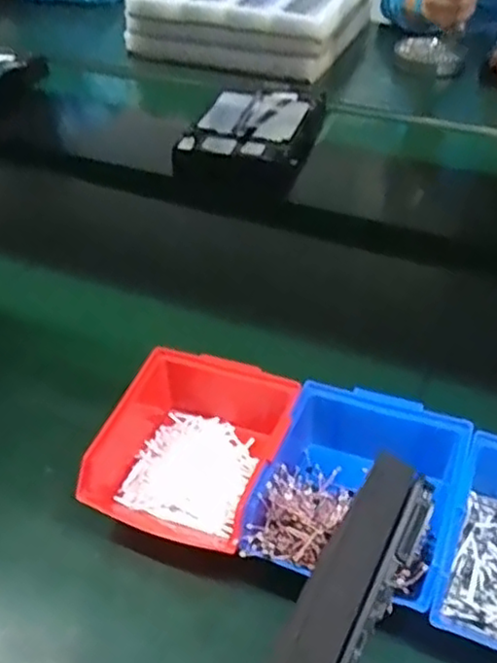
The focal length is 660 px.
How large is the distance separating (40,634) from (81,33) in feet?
4.199

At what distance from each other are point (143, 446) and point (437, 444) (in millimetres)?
218

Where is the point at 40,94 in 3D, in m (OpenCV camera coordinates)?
(-0.363, -0.406, 1.205)

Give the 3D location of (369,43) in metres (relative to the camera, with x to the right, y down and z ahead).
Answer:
(0.218, -0.514, 1.270)

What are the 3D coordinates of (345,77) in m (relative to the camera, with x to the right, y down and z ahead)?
(0.164, -0.422, 1.176)

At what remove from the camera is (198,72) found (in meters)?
1.127

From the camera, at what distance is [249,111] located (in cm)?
95.1

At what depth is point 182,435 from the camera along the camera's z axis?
0.511 metres

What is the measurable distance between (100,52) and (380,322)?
82.2 cm

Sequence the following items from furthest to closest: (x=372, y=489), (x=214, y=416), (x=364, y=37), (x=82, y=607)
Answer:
(x=364, y=37) → (x=214, y=416) → (x=82, y=607) → (x=372, y=489)

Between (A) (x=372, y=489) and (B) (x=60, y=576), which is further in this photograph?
(B) (x=60, y=576)

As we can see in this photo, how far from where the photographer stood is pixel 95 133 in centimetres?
156.3

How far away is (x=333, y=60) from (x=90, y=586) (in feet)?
3.160

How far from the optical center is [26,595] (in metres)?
0.414

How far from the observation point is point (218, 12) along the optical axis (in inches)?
42.20

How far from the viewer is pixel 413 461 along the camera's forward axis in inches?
18.51

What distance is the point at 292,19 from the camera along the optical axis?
104.2cm

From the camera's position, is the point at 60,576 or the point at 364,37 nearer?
the point at 60,576

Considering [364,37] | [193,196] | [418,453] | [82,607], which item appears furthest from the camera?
[364,37]

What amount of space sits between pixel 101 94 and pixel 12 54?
12.74 inches

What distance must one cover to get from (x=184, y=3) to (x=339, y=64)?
0.923 ft

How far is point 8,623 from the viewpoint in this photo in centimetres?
40.0

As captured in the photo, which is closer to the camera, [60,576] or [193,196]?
[60,576]
